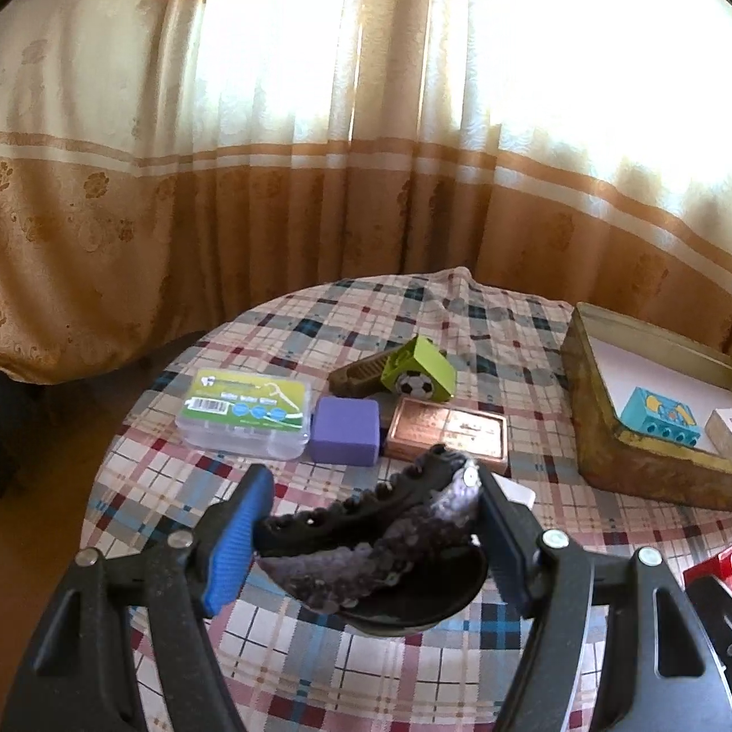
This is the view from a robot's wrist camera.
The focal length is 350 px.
Measured against the copper-coloured case at x=420, y=424, the blue picture block at x=658, y=416 falls to the right in the image.
the location of the green box at x=417, y=369 relative to the purple block at x=347, y=424, in camera left/right, up/down, forward/back: 4 cm to the right, 3 cm up and 2 cm forward
